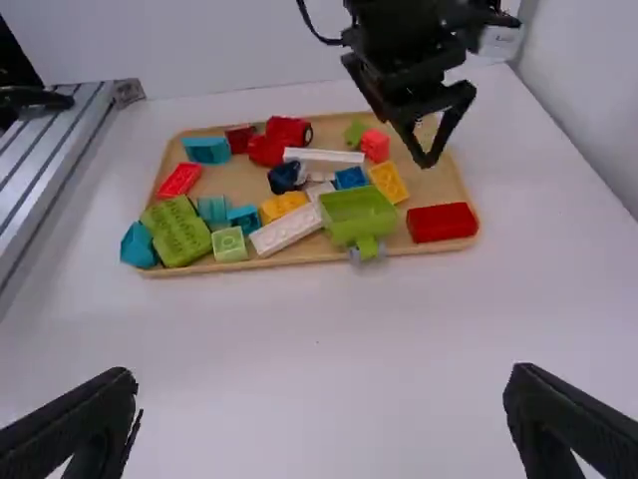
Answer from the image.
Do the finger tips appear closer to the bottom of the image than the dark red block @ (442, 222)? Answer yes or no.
Yes
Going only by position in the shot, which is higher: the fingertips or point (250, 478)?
The fingertips
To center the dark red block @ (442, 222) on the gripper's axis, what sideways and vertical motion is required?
12.3 centimeters to the right; 8.2 centimeters down
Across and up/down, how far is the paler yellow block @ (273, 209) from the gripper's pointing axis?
5.4 centimeters to the left; 8.3 centimeters down
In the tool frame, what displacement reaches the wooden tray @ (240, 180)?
10.5 centimeters to the left; 7.4 centimeters down; 42.0 centimeters forward
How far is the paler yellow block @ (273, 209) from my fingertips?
35.5 centimeters
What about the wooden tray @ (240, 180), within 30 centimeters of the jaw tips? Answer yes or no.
No
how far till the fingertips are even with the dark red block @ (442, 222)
30.2 centimeters
